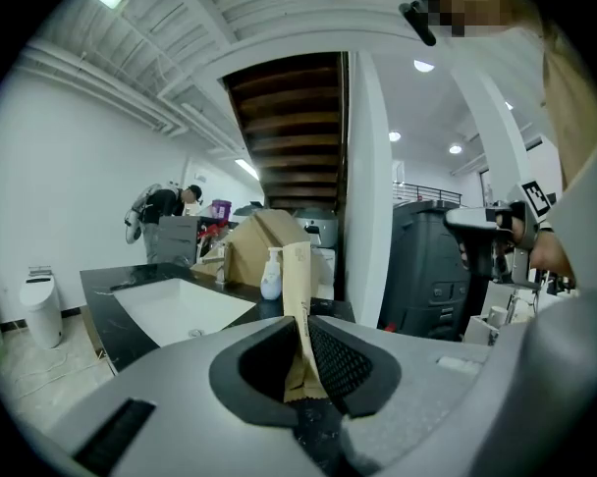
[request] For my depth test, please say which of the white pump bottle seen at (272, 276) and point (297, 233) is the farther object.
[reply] Point (297, 233).
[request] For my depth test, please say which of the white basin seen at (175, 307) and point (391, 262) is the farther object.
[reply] Point (391, 262).
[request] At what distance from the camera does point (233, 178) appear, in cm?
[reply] Roughly 363.3 cm.
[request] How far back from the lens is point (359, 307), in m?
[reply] Roughly 0.760 m.
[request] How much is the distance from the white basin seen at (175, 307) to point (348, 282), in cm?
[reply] Roughly 135.3 cm.
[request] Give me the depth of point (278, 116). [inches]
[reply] Roughly 61.7 in.
